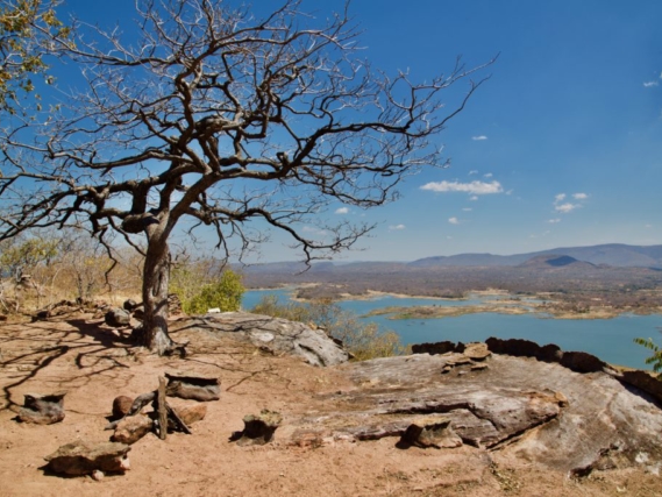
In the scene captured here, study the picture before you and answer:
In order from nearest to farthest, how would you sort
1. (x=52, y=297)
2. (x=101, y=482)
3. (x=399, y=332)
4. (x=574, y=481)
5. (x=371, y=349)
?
(x=101, y=482), (x=574, y=481), (x=52, y=297), (x=371, y=349), (x=399, y=332)

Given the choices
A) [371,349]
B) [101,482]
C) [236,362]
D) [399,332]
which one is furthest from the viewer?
[399,332]

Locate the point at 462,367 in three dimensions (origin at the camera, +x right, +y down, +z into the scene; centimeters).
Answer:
(233, 211, 720)

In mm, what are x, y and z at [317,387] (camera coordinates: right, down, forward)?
(-259, 2543, 7419)

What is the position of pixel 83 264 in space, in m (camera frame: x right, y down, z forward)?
(-10.65, 0.70, 17.22)

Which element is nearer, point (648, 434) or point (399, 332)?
point (648, 434)

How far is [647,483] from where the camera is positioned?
4607mm

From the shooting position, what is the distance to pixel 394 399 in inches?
236

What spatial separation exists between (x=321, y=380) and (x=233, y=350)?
2.46 m

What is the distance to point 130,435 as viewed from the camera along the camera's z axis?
14.8 feet

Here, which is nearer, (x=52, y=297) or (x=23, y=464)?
(x=23, y=464)

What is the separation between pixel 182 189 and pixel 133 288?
15053 mm

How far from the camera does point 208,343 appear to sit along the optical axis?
940 cm

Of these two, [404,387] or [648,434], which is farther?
[404,387]

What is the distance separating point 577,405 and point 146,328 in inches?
307

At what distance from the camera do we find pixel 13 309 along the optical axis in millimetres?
11419

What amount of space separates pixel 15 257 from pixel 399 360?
15183 millimetres

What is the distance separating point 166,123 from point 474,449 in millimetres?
7995

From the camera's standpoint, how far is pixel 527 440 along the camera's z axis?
5.02 meters

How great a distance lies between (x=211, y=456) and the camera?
4.46 metres

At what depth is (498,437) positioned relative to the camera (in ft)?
16.4

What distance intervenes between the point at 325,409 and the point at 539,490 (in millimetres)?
2936

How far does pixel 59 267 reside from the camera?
16663 mm
